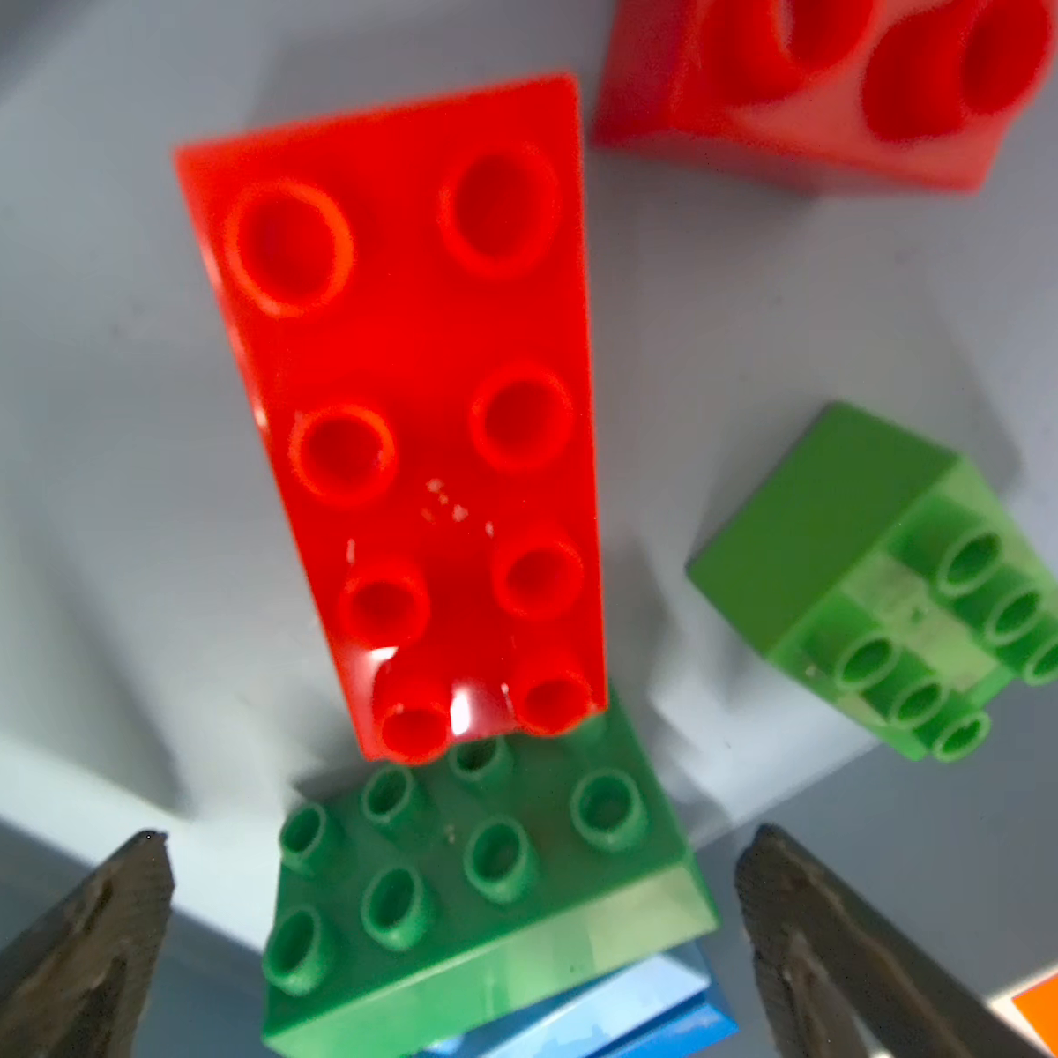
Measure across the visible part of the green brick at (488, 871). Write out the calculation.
Real size ≈ 6.2 cm
Endpoints: (263, 965), (666, 798)
Size in pixels = √((666 − 263)² + (965 − 798)²) = 436 px
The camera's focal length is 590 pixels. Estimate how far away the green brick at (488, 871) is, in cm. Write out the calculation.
Depth = focal length × real size ÷ size in pixels = 590 × 6.2 ÷ 436 = 8.4 cm
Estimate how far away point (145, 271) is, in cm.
6.4
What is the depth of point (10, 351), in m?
0.07
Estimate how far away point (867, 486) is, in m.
0.07
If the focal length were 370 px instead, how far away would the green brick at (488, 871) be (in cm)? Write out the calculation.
Depth = focal length × real size ÷ size in pixels = 370 × 6.2 ÷ 436 = 5.3 cm
